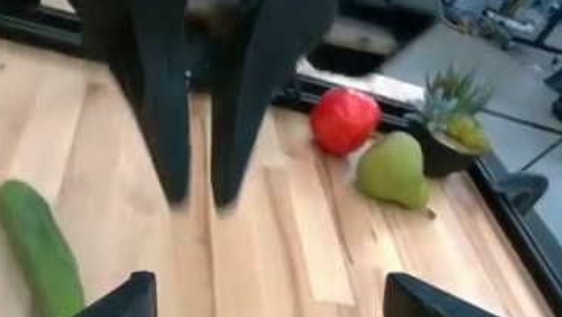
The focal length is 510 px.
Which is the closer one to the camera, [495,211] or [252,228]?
[252,228]

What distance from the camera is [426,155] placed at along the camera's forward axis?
0.670 metres

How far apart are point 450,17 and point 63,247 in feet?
16.338

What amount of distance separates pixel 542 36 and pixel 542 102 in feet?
3.437

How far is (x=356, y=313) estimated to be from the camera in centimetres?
45.1

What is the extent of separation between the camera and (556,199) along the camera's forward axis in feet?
9.544

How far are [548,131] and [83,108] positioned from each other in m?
3.715

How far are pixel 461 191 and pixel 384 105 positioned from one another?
0.168m

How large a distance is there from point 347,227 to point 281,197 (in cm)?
7.6

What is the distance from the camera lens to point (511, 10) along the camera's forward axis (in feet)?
15.995

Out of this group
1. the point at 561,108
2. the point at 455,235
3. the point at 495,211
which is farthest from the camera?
the point at 561,108

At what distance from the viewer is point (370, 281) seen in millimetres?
491

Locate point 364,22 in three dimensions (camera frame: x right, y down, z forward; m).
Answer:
(0.034, -0.056, 0.223)

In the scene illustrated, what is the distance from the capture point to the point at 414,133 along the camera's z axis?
2.231 ft

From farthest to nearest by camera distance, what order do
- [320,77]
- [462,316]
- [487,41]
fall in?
[487,41], [320,77], [462,316]

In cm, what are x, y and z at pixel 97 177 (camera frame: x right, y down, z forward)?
(-17.0, 1.7, 45.6)

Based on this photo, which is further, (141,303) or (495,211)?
(495,211)

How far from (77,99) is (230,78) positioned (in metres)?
0.402

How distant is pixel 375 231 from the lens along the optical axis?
55.4cm

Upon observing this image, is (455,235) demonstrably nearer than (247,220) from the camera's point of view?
No

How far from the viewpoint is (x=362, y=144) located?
25.23 inches

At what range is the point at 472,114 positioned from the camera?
68.3cm

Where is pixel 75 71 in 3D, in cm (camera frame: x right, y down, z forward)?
(-23.6, -10.0, 57.2)
